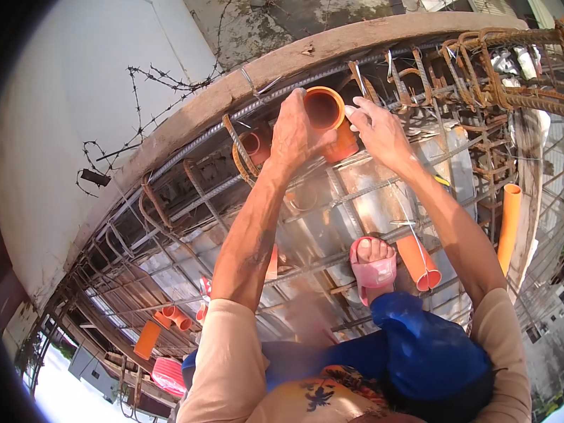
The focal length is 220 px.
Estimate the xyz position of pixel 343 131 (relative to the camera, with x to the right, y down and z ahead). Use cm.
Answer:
(12.9, -17.3, 43.3)

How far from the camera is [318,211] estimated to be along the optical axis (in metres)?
0.470

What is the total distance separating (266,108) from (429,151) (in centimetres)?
42.6

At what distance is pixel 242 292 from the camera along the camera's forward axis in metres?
0.271

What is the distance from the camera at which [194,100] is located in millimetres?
325

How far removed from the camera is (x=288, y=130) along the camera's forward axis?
1.063 ft

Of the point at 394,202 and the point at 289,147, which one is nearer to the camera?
the point at 289,147

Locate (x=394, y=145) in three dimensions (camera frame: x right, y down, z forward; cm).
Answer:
(14.8, -9.0, 25.3)

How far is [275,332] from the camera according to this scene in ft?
2.172

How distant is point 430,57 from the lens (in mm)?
298

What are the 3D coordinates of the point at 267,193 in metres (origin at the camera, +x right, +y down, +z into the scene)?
(-0.022, -0.026, 0.326)

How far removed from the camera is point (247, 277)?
0.281 metres

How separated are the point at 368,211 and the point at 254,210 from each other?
27.1 centimetres

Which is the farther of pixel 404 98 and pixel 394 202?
pixel 394 202

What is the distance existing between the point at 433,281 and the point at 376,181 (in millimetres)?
292

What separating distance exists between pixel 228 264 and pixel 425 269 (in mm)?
441

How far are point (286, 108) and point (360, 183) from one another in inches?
8.54

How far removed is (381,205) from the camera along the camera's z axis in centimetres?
43.7

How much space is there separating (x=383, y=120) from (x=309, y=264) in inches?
13.40

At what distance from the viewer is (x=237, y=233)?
0.994 ft
